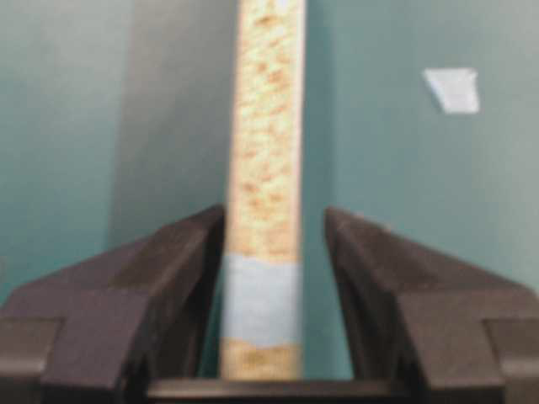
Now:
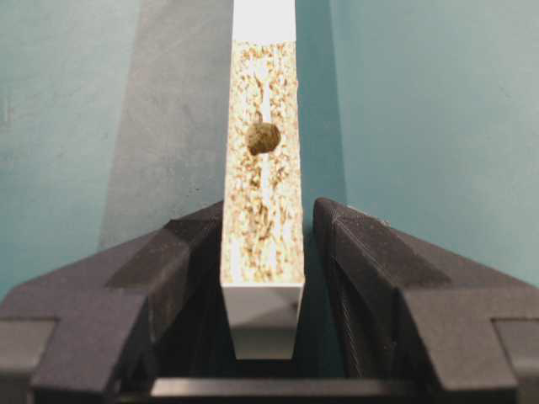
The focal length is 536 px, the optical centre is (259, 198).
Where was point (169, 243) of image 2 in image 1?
on the gripper
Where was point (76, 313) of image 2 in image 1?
on the gripper
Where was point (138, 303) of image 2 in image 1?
on the gripper
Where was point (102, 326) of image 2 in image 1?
on the gripper
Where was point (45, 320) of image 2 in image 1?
on the gripper
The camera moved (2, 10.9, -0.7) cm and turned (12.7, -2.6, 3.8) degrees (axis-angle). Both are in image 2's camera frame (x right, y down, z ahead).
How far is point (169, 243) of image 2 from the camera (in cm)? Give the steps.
Match in image 1: it moves with the camera, so can't triangulate
Estimated depth ≈ 11.1 cm
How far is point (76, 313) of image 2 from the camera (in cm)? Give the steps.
Match in image 1: it moves with the camera, so can't triangulate
Estimated depth ≈ 8.0 cm
